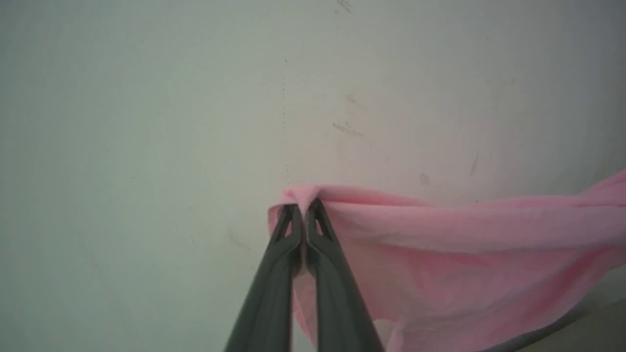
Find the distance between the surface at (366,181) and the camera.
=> about 22.7cm
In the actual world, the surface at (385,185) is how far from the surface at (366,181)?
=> about 1.9cm
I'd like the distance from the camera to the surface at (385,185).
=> about 23.0cm
